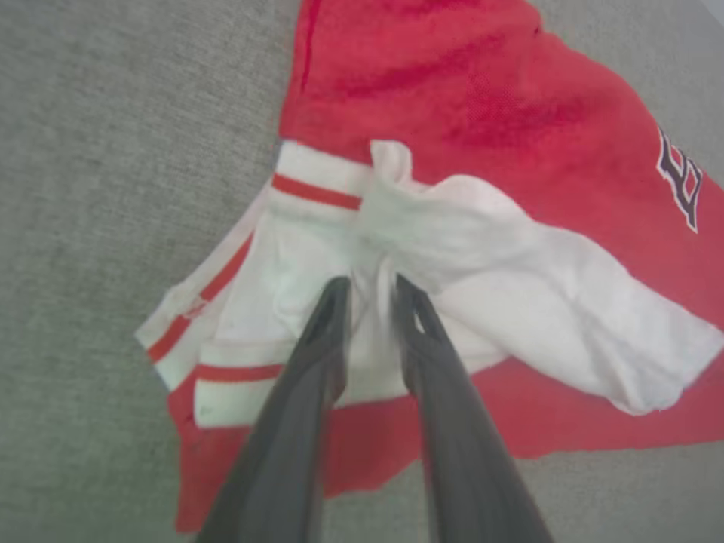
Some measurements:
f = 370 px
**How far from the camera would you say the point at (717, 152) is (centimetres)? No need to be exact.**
21 cm.

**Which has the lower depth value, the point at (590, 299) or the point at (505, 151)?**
The point at (590, 299).

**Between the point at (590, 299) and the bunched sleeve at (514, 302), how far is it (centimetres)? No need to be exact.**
2 cm.

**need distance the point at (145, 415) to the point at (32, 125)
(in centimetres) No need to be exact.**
8 cm.

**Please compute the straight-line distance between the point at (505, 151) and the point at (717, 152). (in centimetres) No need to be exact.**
20 cm.

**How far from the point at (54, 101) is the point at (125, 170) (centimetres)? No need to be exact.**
2 cm.

